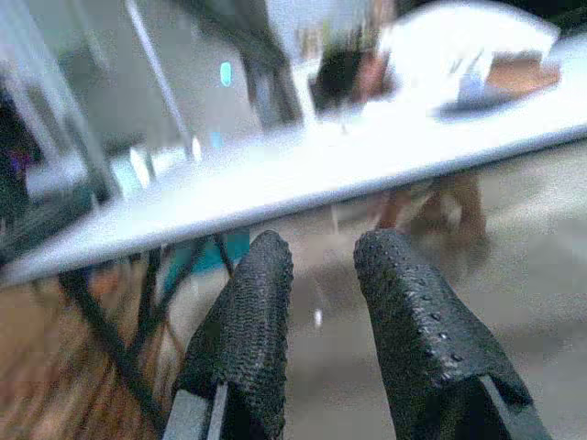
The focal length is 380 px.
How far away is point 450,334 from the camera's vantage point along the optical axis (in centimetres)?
6.2

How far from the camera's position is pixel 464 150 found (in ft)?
1.456

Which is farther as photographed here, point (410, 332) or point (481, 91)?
point (481, 91)

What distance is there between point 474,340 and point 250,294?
0.131ft

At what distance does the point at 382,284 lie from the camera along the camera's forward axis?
3.22 inches

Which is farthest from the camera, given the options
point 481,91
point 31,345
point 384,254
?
point 31,345

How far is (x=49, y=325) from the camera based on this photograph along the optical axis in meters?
0.881

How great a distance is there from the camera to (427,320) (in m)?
0.064

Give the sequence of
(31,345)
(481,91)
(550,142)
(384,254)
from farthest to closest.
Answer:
(31,345) > (481,91) > (550,142) > (384,254)

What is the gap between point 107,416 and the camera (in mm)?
740

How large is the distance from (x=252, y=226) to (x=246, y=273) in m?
0.418

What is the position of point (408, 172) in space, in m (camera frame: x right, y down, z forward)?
(0.132, -0.054, 0.444)

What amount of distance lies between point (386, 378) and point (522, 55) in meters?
0.744

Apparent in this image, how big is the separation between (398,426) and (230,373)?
1.36 inches

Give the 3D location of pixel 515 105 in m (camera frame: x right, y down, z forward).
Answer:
(0.321, -0.166, 0.545)

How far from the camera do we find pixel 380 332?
3.15 inches

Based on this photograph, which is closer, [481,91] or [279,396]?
[279,396]

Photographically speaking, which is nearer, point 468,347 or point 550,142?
point 468,347

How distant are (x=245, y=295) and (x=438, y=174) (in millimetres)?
414

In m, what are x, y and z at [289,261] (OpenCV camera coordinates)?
(-0.002, 0.011, 0.096)

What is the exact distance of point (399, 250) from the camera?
8.3cm

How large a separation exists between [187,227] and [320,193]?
186 mm

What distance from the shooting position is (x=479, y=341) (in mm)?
61
